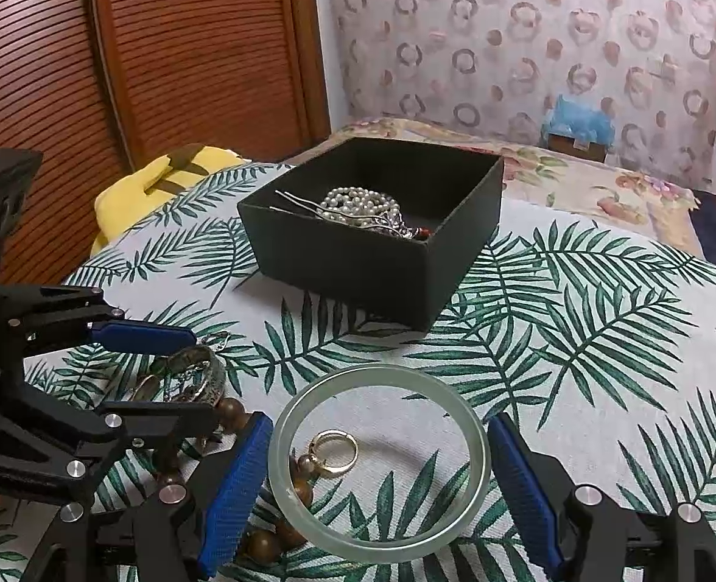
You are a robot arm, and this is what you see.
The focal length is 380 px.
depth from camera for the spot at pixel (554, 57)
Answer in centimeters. 144.9
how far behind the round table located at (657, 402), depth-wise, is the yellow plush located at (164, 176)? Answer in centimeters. 52.8
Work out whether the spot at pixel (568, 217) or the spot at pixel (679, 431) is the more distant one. spot at pixel (568, 217)
